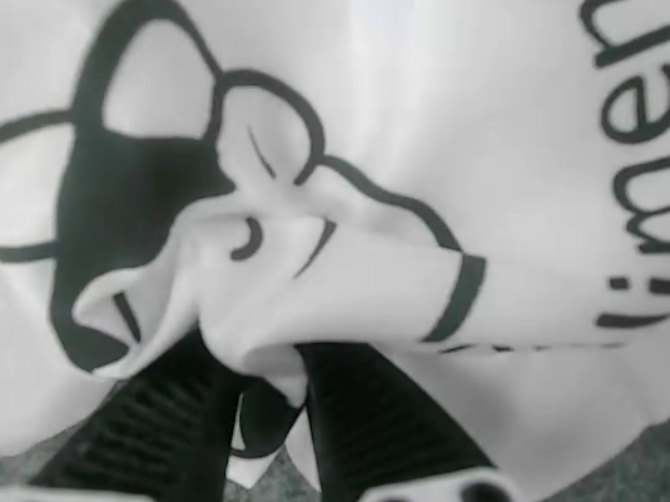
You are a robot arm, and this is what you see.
How far into the scene is the spot at pixel (487, 373), counting from the camera?
13.1 cm
Compute the depth of the spot at pixel (452, 219) in camera coordinates.
12.1 cm
From this vantage point, how far off is the spot at pixel (450, 224)?
12.1 cm
Tell me the distance from the viewpoint to the spot at pixel (31, 450).
13.1 cm
Roughly how far is the spot at pixel (487, 373) from the spot at pixel (452, 219) in the actual scene?
3.7 cm
What's the distance from my viewpoint to the spot at pixel (539, 379)?
13.1 cm
The spot at pixel (450, 224) from the spot at pixel (590, 394), distance?
5.2 cm
